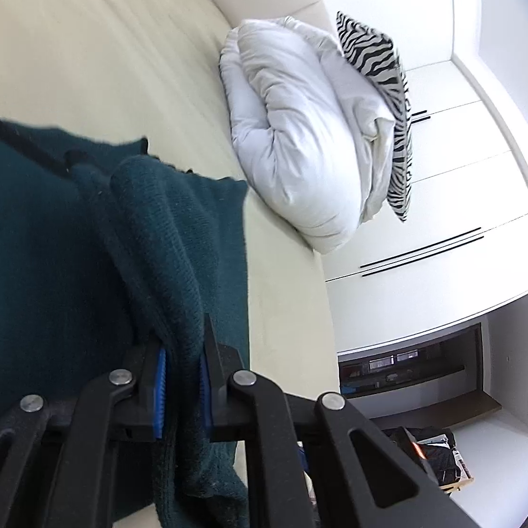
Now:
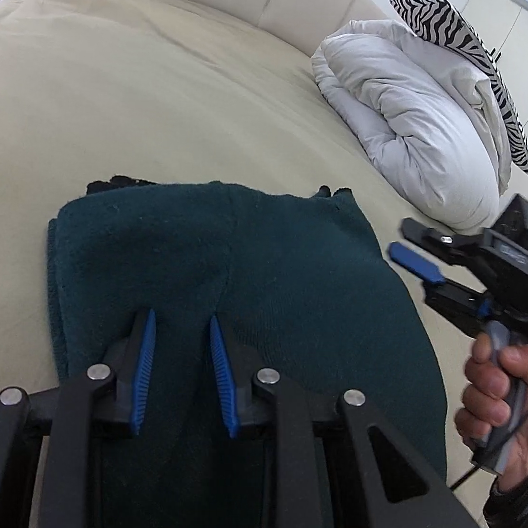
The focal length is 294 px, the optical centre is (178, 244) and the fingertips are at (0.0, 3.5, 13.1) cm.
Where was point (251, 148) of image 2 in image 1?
[81, 79]
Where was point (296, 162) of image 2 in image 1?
[128, 107]
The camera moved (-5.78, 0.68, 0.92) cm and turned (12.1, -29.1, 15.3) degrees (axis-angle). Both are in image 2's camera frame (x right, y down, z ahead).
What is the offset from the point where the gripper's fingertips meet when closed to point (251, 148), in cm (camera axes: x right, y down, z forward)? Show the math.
In image 1: (81, 79)
Lens distortion: too large to triangulate
Estimated depth ≈ 25.7 cm
Right of the camera ≈ 6.9 cm
Down from the camera ≈ -8.9 cm
Offset = (right, down, depth) - fingertips = (6.9, -8.9, 25.7) - (0.0, 3.5, 13.1) = (6.9, -12.4, 12.6) cm
Between the fingers? no
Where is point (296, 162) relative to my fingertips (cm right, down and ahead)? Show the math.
In image 1: (128, 107)
Lens distortion: too large to triangulate
Estimated depth ≈ 28.2 cm
Right of the camera ≈ 12.4 cm
Down from the camera ≈ -8.6 cm
Offset = (right, down, depth) - fingertips = (12.4, -8.6, 28.2) - (0.0, 3.5, 13.1) = (12.4, -12.1, 15.1) cm
Between the fingers? no
